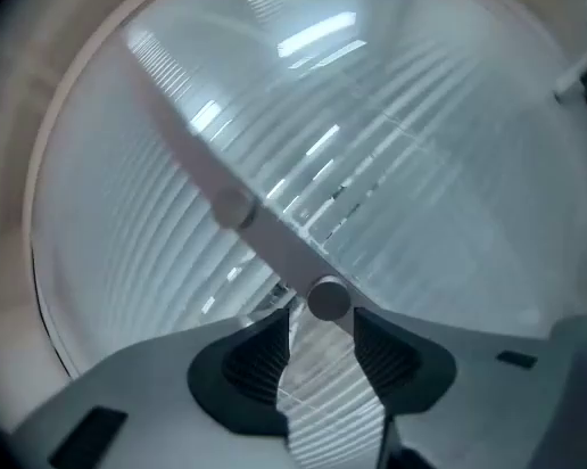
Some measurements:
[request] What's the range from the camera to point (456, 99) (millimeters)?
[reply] Approximately 109 mm.
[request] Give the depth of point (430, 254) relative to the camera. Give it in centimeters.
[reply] Approximately 11.8 cm.
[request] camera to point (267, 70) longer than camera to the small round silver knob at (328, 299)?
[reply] Yes.
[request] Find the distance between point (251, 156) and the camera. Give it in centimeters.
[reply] Approximately 14.3 cm.
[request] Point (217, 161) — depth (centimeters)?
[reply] Approximately 12.8 cm.
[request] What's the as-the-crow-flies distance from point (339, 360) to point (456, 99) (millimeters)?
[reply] Approximately 308 mm.
